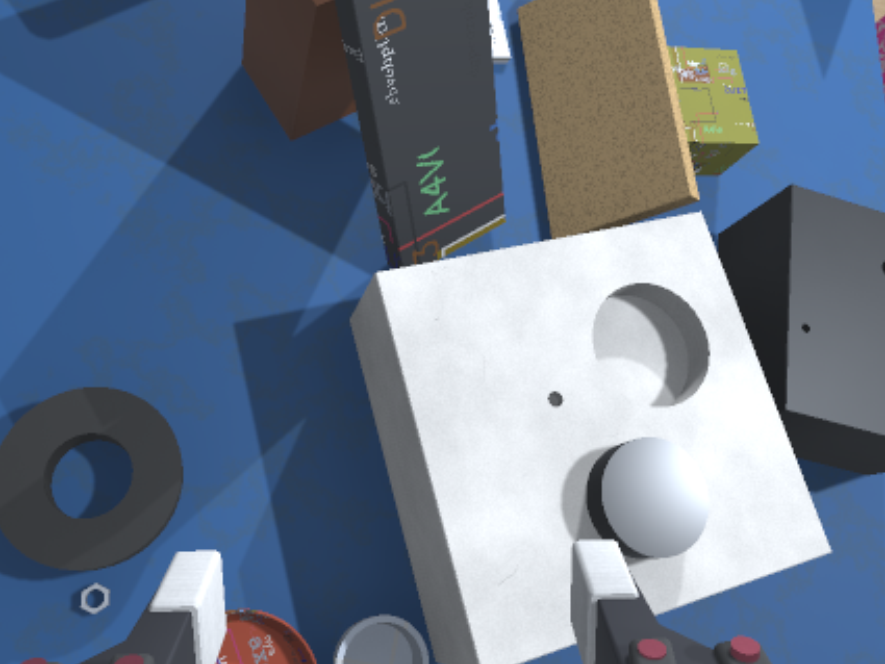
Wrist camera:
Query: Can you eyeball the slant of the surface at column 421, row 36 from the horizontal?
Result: 55 degrees.
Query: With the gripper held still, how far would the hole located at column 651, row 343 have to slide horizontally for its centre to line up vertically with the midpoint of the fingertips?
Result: 6.4in.
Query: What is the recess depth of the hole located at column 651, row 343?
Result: 0.7in.
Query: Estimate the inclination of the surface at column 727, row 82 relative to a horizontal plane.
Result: 0 degrees.
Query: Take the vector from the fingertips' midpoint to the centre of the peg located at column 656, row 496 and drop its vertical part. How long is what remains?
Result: 4.9in.
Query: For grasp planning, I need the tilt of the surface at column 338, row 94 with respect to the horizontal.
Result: 90 degrees.
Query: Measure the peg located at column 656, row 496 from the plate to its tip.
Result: 0.6in.
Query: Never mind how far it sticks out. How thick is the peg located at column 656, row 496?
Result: 1.7in.
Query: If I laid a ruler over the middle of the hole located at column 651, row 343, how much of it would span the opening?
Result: 2.1in.
